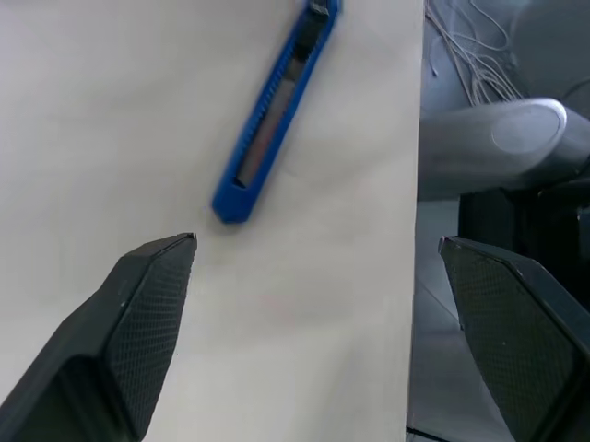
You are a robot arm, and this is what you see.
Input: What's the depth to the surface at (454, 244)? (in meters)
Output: 0.097 meters.
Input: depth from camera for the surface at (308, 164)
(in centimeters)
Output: 15.3 centimeters.
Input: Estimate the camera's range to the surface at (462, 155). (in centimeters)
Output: 37.0 centimeters.
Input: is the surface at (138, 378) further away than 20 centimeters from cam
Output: No.
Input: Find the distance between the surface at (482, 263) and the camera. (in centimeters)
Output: 8.3 centimeters.
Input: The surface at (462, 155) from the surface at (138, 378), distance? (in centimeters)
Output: 37.7 centimeters.
